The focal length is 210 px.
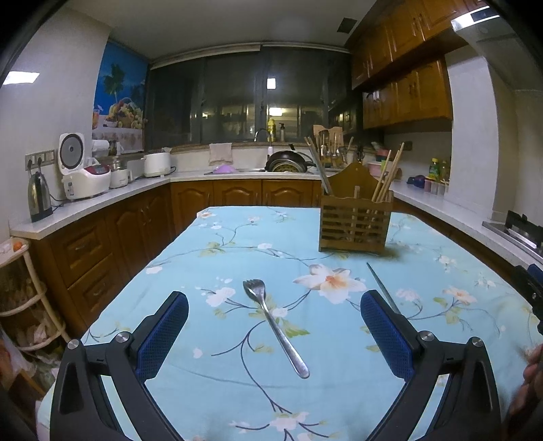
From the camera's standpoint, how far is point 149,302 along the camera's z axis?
0.251 meters

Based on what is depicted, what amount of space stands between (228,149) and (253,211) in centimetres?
137.6

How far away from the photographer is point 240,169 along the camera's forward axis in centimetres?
183.3

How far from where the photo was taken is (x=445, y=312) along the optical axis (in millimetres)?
216

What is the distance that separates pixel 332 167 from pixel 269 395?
180.5 centimetres

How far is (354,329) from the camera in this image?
0.723 ft

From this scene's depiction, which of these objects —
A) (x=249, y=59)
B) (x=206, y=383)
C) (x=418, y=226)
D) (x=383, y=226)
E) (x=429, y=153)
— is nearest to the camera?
(x=206, y=383)

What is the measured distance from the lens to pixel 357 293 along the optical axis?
28.8 centimetres

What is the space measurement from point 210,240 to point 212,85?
6.824 feet

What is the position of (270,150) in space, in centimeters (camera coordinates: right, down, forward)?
(-2.8, -70.3, 171.7)

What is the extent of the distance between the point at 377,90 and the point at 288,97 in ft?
2.918

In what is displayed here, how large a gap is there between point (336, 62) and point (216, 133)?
1.528 metres

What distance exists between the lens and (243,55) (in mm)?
1620

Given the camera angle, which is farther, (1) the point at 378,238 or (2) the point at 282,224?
(2) the point at 282,224

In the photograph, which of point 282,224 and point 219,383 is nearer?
point 219,383

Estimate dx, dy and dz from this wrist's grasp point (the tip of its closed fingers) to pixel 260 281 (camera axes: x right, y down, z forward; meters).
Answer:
(-0.020, 0.042, 0.184)

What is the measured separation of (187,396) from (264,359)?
0.089m

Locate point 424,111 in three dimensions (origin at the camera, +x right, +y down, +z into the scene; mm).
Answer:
(896, -716, 849)

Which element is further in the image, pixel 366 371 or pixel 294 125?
pixel 294 125

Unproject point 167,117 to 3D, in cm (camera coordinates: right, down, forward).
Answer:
(-116.4, -125.3, 183.1)

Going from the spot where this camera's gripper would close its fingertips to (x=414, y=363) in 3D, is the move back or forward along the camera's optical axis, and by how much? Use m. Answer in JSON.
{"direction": "back", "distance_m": 0.079}

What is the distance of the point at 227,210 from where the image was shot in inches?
27.12

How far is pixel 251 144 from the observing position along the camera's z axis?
5.923 ft

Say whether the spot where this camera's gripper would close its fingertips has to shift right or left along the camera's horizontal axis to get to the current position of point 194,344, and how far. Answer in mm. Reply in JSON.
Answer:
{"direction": "left", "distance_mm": 87}

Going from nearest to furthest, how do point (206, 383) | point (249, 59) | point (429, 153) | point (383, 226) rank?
1. point (206, 383)
2. point (383, 226)
3. point (429, 153)
4. point (249, 59)

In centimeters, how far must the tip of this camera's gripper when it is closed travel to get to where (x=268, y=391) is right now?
11.1

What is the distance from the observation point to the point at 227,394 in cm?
14.2
